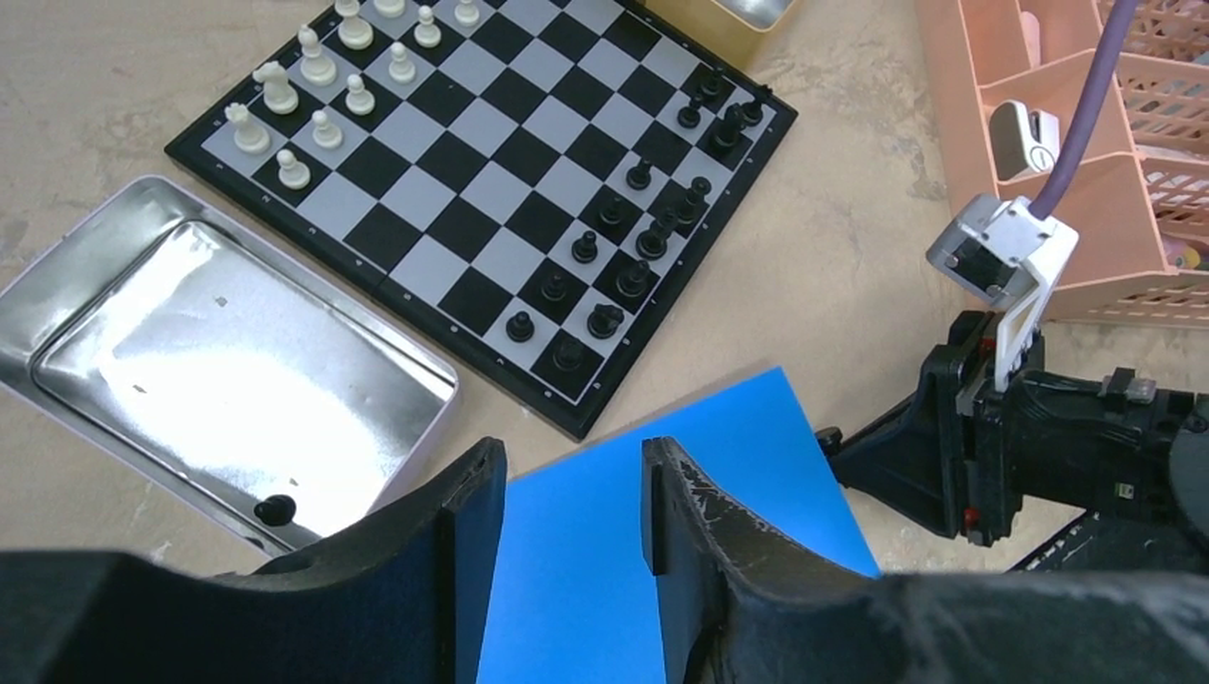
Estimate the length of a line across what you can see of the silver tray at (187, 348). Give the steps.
True size ≈ 12.9 cm
Edges: (150, 478), (290, 258)
Apparent size = √((290 − 150)² + (478 − 258)²) = 261 px
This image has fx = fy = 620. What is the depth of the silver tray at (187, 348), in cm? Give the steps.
Depth = focal length × true size ÷ apparent size = 620 × 12.9 ÷ 261 = 30.6 cm
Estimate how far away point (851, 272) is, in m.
0.423
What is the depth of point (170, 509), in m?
0.301
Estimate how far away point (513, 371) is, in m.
0.339
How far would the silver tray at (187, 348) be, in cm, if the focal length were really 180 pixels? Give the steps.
Depth = focal length × true size ÷ apparent size = 180 × 12.9 ÷ 261 = 8.9 cm
